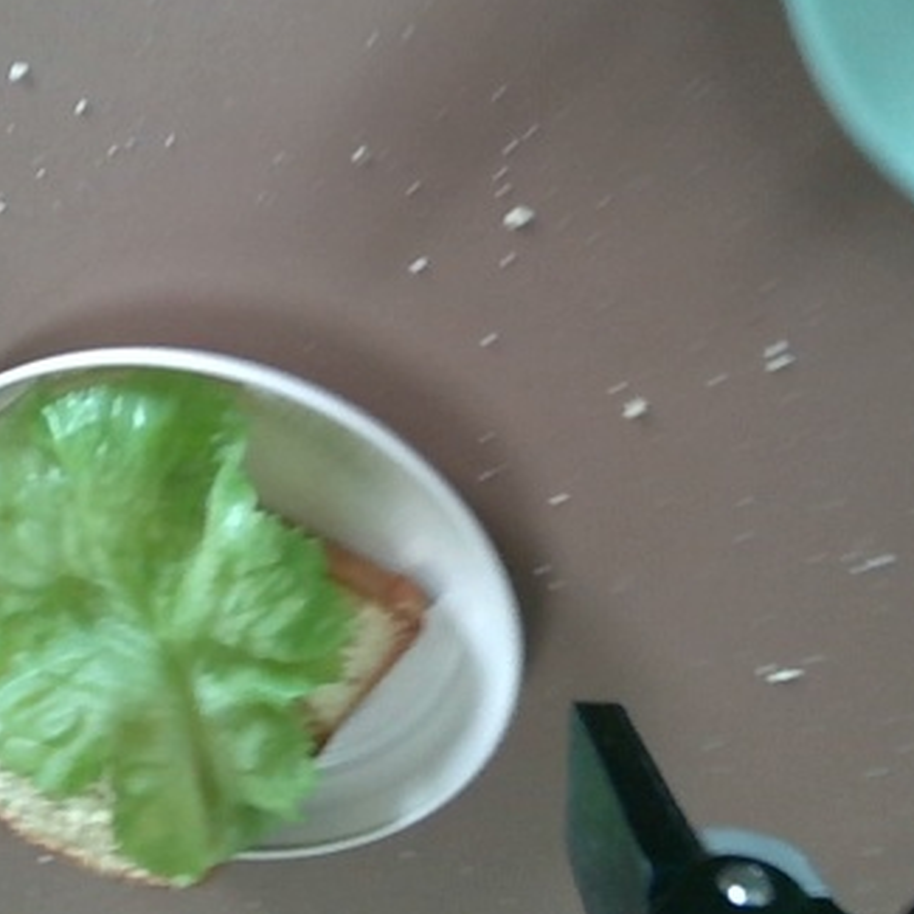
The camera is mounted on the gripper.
The up/down offset of the toast from the tool axis, in the end effector's frame, is twelve centimetres down.
Distance from the claw tips to the green lettuce leaf is estimated at fifteen centimetres.
The side of the gripper that the toast is on is the left.
Ignoring sideways offset, the toast is ahead of the fingertips along the gripper's pointing direction by seventeen centimetres.
